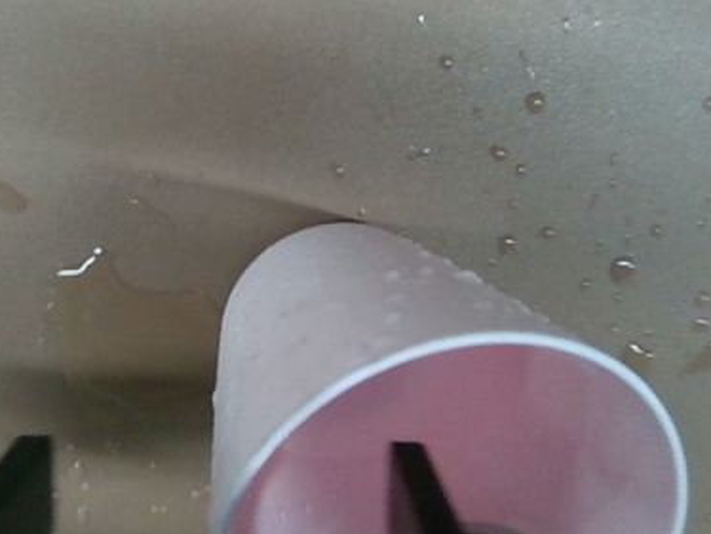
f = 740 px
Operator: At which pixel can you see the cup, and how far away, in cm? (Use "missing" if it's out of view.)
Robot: (358, 324), 12cm
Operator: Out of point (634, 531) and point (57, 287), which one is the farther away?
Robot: point (57, 287)
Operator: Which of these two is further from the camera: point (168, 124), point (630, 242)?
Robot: point (630, 242)
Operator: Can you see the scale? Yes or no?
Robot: No
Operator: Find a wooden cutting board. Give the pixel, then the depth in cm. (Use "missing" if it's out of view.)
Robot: missing
